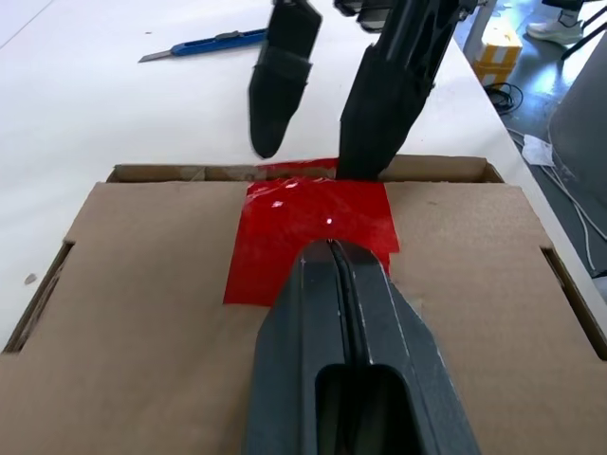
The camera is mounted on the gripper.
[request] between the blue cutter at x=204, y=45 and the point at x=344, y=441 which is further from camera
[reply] the blue cutter at x=204, y=45
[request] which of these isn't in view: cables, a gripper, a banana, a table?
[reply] banana
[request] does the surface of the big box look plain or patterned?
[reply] it looks like plain brown cardboard with no printed pattern.
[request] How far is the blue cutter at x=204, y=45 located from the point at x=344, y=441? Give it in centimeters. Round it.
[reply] about 34 cm
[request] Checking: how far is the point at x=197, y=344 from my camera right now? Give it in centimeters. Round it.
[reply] about 9 cm
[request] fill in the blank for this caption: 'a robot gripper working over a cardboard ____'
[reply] box
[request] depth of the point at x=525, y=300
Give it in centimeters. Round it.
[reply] about 10 cm
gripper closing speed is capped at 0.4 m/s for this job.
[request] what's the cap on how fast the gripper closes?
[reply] 0.4 m/s
